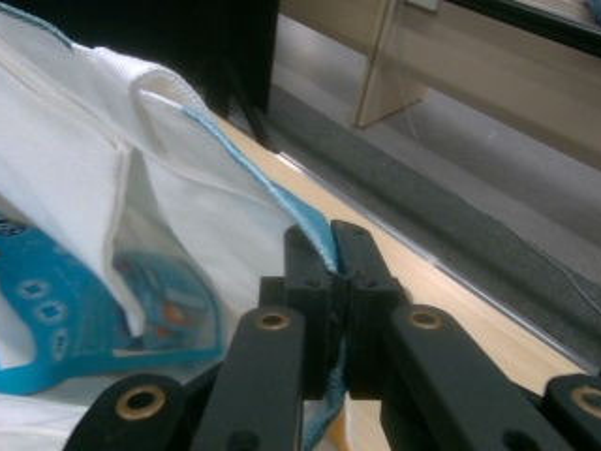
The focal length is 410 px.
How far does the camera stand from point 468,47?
59.72 inches

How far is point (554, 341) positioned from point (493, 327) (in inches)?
41.80

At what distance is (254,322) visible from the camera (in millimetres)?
70

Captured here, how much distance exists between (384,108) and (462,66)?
0.609 meters

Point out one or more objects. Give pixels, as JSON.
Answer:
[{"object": "blue packet", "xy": [27, 311]}]

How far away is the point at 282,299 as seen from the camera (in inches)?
3.25

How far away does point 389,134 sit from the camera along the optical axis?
207.8 centimetres

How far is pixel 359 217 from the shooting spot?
598 millimetres

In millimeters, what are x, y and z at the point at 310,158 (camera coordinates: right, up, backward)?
(46, 304, -1866)

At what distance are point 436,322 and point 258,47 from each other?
1.794 meters

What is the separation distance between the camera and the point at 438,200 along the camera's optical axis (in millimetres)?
1763

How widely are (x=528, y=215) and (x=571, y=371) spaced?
1477 millimetres

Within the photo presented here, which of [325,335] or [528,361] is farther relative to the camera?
[528,361]

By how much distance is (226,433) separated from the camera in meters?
0.048

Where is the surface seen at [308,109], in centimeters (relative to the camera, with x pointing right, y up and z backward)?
(4.3, 60.6, -214.6)

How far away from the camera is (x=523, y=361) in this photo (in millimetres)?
469

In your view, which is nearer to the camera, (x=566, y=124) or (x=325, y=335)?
(x=325, y=335)

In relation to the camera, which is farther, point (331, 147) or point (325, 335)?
point (331, 147)
